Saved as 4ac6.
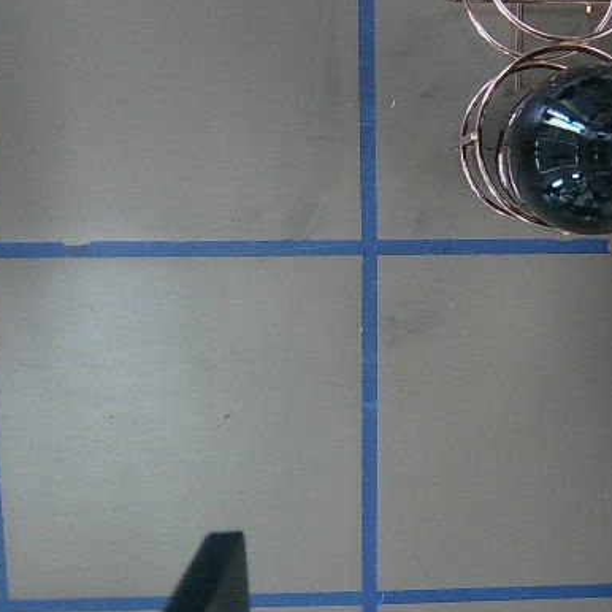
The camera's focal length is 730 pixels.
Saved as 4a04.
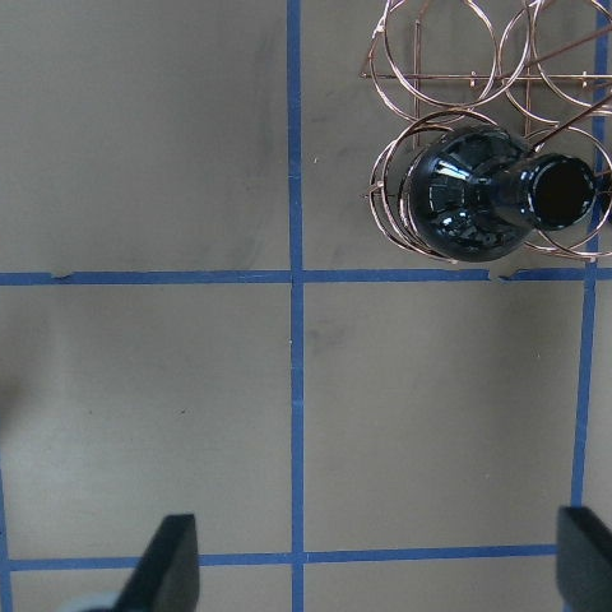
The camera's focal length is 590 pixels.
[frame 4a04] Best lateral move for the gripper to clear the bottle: left.
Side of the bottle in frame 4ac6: right.
